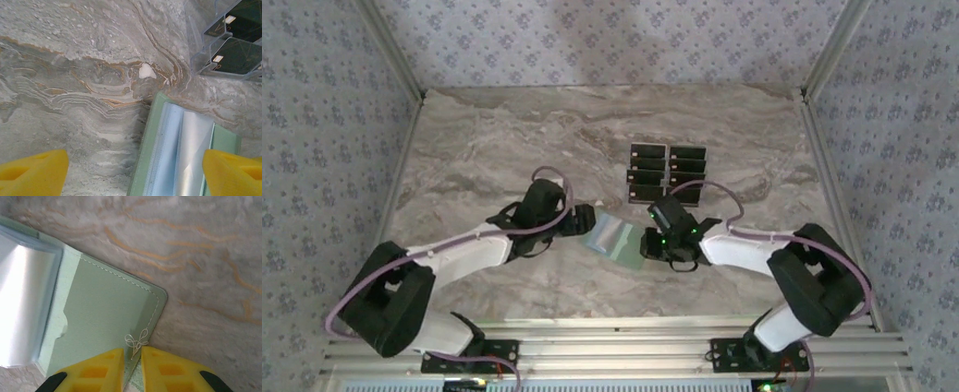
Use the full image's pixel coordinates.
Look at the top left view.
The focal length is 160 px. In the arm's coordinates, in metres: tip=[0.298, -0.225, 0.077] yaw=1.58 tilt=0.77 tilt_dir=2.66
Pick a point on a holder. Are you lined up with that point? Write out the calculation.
Holder: at (241, 24)
Spot straight below the gripper: (107, 149)
Gap right in the image ≈ 0.136 m
Gap up in the image ≈ 0.135 m
Image right, in the arm's axes = (cos(yaw), sin(yaw)) = (cos(1.58), sin(1.58)) = (-0.009, 1.000)
Image up, in the arm's axes = (-sin(yaw), cos(yaw)) = (-1.000, -0.009)
Move = gap right × image right + gap up × image up = 0.136 × (-0.009, 1.000) + 0.135 × (-1.000, -0.009) = (-0.136, 0.135) m
Target = tip + move = (0.298, -0.225) + (-0.136, 0.135) = (0.162, -0.090) m
Distance to move = √((-0.136)² + 0.135²) = 0.192 m
Lined up (within 0.02 m)? 0.192 ≥ 0.02, so no
